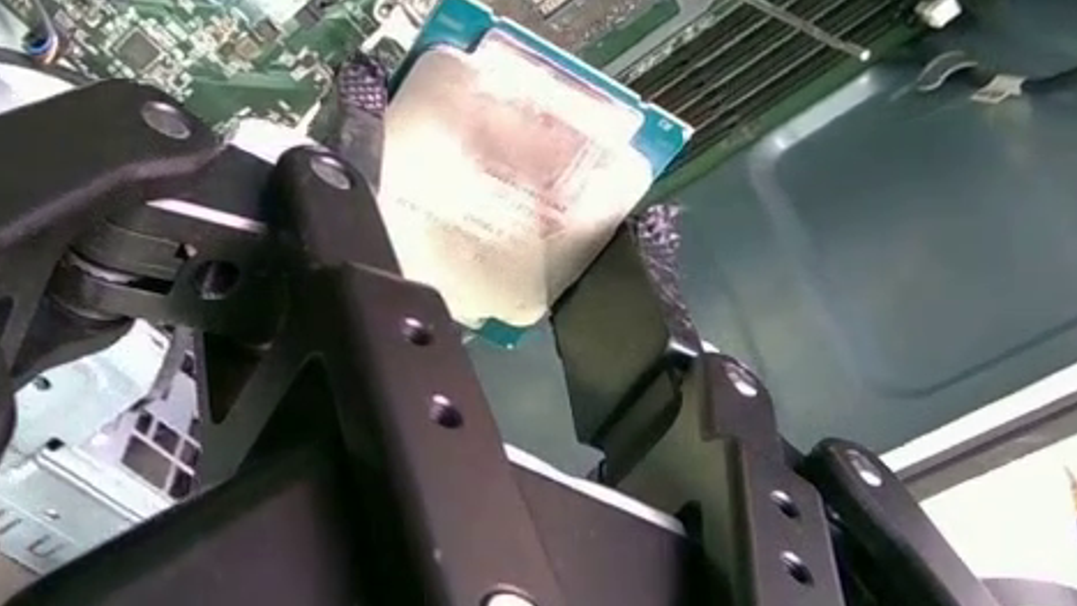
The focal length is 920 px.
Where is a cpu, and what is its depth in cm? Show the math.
Position in the image: (529, 169)
Edges: (385, 109), (605, 241)
Size in the image = sqrt((605 - 385)**2 + (241 - 109)**2) = 257 px
Actual size ~ 4.2 cm
Depth = focal length * actual size / size in the image = 920 * 4.2 / 257 = 15.0 cm
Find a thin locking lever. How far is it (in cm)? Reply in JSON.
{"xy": [803, 26], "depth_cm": 29.6}
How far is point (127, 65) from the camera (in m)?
0.313
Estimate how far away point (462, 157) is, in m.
0.142
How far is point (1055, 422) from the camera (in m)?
0.192
